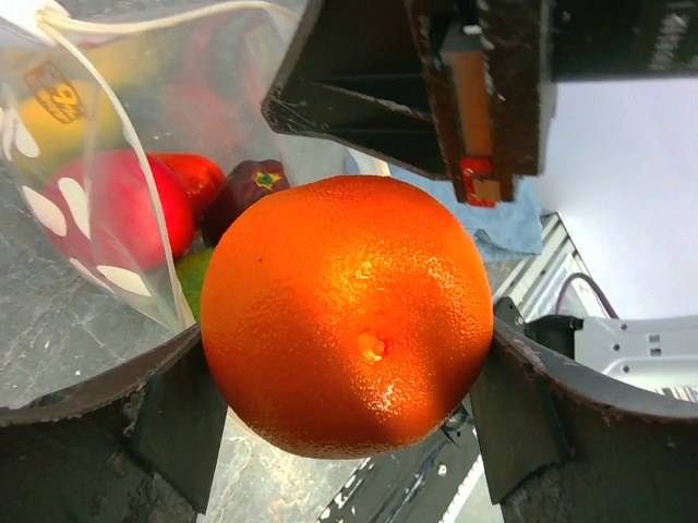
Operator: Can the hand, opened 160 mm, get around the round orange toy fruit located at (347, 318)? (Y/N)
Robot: Y
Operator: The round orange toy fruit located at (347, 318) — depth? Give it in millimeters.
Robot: It's roughly 92 mm from the lens.
